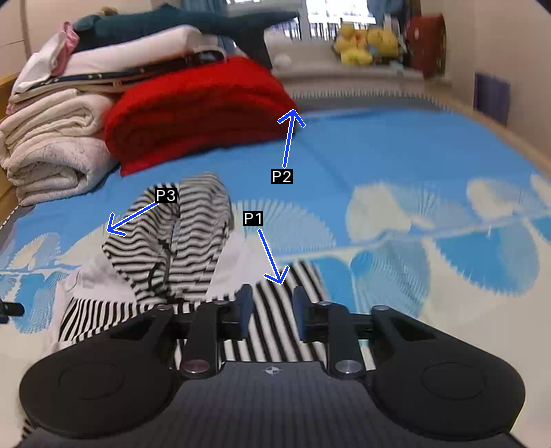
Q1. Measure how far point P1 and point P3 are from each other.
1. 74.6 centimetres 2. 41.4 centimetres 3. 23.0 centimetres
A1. 2

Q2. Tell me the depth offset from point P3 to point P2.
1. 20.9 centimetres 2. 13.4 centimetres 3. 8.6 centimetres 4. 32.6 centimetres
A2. 1

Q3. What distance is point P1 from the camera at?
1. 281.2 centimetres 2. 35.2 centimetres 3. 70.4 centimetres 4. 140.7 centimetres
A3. 2

